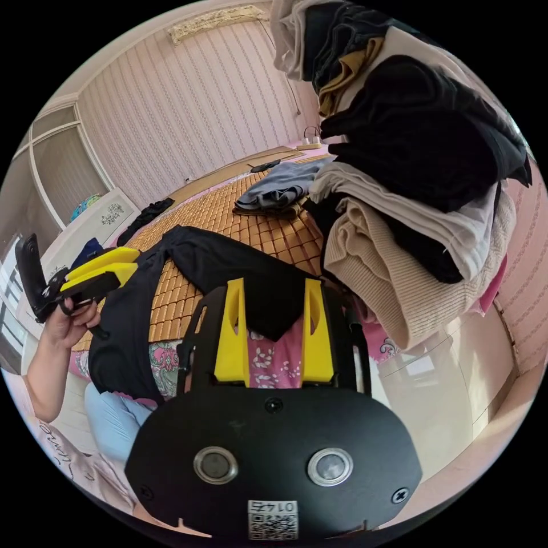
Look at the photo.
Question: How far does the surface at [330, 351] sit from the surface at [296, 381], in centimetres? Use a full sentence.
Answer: The estimated distance from the surface at [330, 351] to the surface at [296, 381] is 12.7 centimetres.

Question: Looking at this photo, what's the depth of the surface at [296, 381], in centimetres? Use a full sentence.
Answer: Seen from the camera, the surface at [296, 381] lies at a depth of 16.1 centimetres.

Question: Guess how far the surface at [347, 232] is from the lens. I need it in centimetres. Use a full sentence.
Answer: The surface at [347, 232] has a depth from the camera of 12.8 centimetres.

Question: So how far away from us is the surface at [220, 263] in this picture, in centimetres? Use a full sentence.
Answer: The depth of the surface at [220, 263] is 28.2 centimetres.

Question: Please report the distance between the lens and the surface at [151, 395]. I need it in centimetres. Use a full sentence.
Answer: The surface at [151, 395] is at a depth of 18.0 centimetres.

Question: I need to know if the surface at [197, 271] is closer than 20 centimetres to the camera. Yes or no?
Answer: No

